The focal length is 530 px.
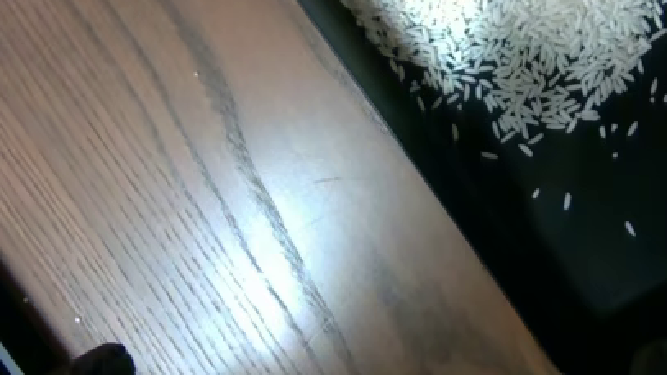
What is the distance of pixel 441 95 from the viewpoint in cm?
20.8

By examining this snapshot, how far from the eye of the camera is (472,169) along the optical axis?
0.211 m

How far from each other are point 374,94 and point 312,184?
1.90 inches

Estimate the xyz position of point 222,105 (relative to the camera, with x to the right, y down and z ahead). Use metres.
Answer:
(-0.047, -0.035, 0.233)

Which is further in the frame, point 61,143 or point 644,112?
point 61,143

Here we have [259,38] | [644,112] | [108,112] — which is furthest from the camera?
[108,112]

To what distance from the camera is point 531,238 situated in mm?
211

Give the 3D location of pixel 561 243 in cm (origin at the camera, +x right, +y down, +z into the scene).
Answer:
(9.3, 2.3, 20.9)

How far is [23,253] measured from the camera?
273 mm

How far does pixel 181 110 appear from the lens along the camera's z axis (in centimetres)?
23.8

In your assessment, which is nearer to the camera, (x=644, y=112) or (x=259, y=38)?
(x=644, y=112)

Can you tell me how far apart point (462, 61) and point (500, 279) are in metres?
0.086

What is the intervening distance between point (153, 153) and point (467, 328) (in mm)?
159

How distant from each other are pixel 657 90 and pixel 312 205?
0.145 meters

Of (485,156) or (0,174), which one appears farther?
(0,174)

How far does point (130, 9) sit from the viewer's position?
0.234m

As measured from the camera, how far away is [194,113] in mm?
237

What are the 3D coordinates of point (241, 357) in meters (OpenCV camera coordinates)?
(-0.043, 0.081, 0.257)

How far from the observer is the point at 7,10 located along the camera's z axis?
0.248 metres

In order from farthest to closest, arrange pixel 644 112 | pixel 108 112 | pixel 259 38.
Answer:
pixel 108 112 → pixel 259 38 → pixel 644 112

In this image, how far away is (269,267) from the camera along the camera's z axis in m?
0.244

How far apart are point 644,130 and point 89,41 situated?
23.5 cm

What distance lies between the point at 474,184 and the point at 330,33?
0.083 metres
